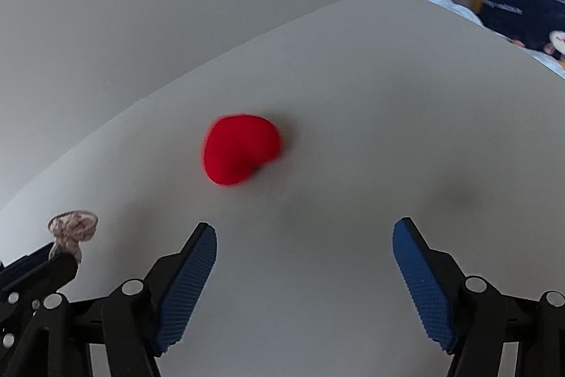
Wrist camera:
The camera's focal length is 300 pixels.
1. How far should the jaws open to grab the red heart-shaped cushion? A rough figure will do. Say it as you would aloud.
five centimetres
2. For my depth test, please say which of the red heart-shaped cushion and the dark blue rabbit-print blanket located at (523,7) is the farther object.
the dark blue rabbit-print blanket
